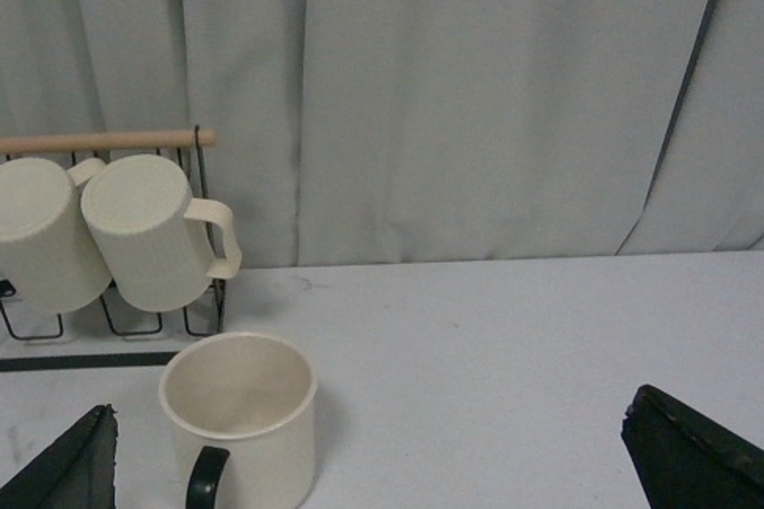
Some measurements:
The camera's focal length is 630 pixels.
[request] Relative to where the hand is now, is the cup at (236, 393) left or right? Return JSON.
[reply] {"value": "left"}
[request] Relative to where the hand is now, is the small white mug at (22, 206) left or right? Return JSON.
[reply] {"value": "left"}
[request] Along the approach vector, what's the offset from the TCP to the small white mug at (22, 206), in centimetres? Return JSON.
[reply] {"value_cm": 30.9}
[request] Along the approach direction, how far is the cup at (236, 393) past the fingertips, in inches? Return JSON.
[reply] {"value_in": 10.0}
